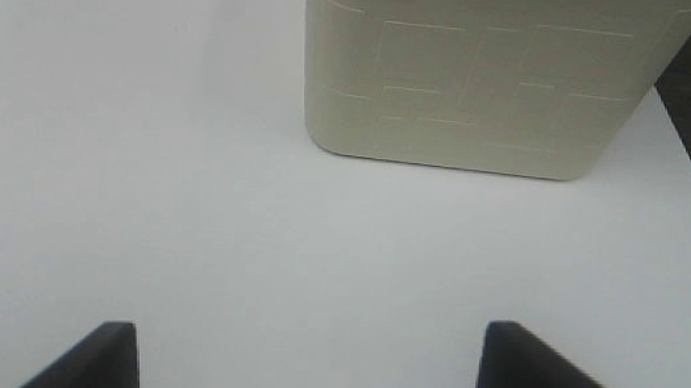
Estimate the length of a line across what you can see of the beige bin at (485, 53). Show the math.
Actual size ≈ 21.0 cm
Edges: (306, 44), (683, 44)
Size in pixels = 683 - 306 = 377 px
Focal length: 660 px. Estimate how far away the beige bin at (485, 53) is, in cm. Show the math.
Distance from the camera = focal length · actual size / size in pixels = 660 · 21.0 / 377 = 36.8 cm
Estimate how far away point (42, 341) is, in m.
0.375
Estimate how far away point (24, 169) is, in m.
0.450
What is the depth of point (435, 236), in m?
0.440
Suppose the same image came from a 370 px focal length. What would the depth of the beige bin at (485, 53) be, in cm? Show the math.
Distance from the camera = focal length · actual size / size in pixels = 370 · 21.0 / 377 = 20.6 cm
